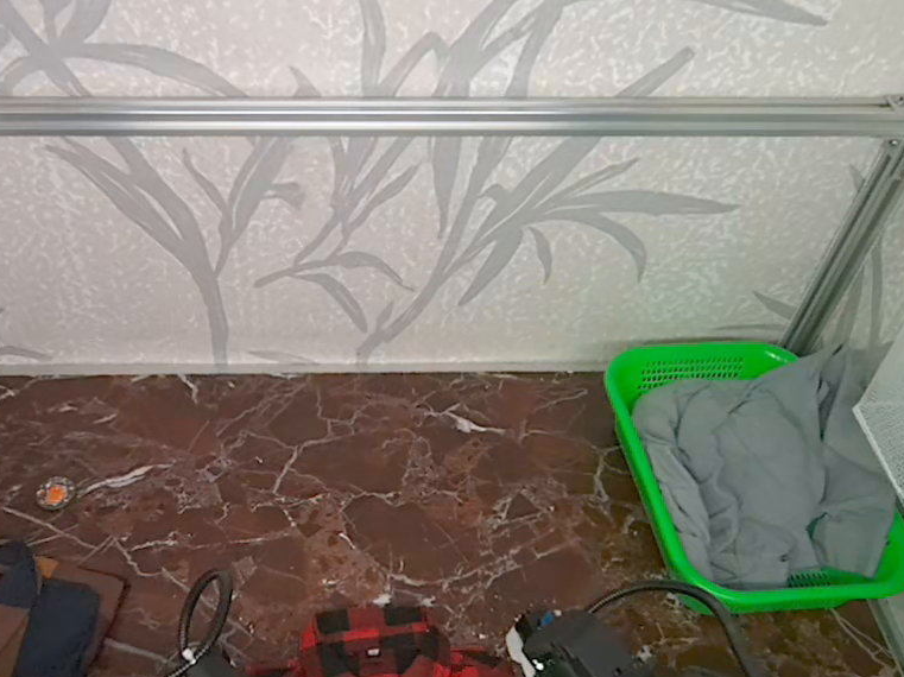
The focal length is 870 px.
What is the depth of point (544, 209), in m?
1.10
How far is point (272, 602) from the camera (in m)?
1.02
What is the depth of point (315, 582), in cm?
103.1
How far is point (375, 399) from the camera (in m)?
1.23
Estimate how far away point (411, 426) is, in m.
1.19
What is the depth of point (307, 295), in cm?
119.9
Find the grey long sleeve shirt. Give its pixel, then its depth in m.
(773, 475), 1.097 m
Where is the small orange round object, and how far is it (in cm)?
(52, 493), 110.2 cm
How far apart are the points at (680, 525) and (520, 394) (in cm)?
32.0
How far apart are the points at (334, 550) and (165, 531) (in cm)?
21.1
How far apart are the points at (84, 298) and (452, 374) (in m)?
0.52
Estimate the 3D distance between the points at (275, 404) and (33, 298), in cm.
35.9
